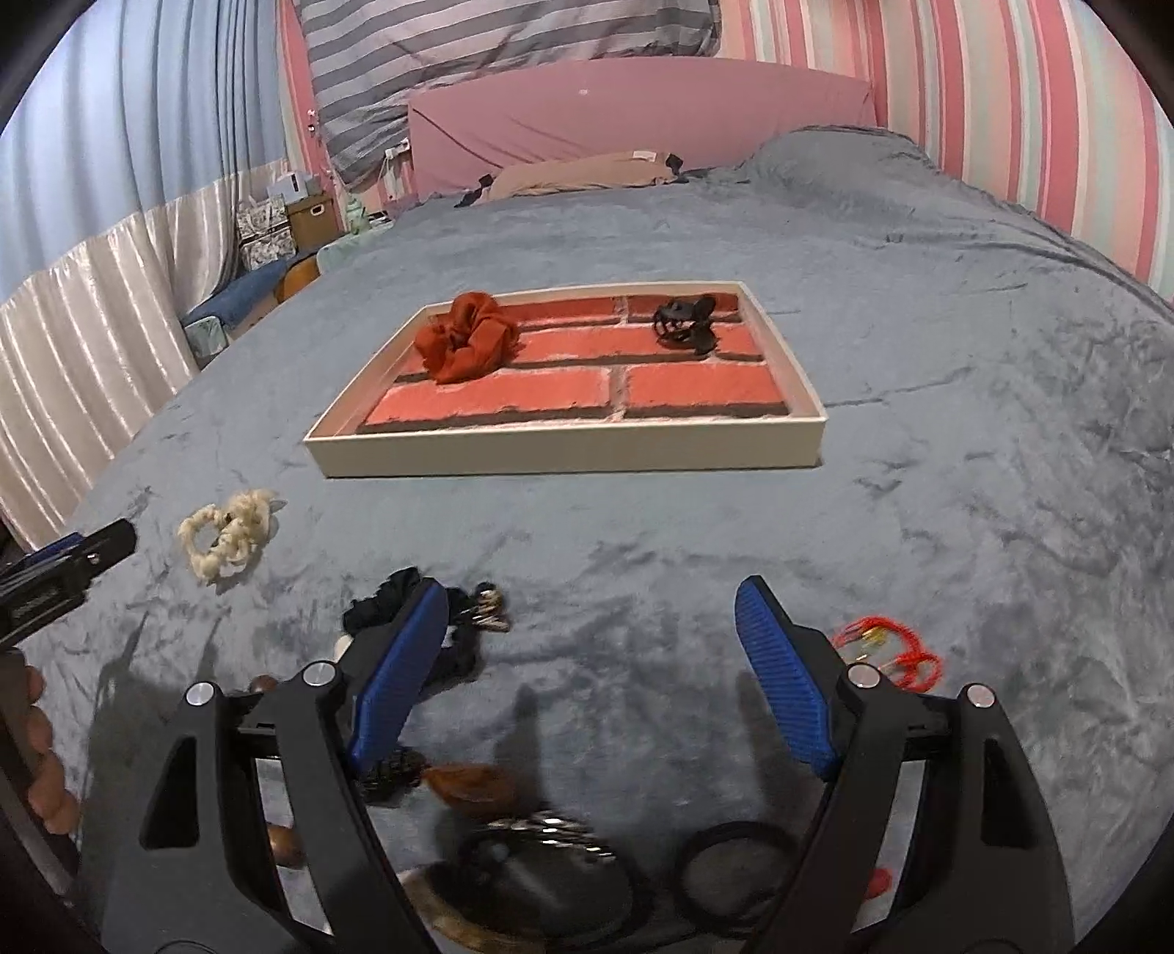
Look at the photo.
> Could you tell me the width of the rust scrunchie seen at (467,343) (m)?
roughly 0.083 m
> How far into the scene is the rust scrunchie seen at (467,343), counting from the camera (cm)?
roughly 36.5 cm
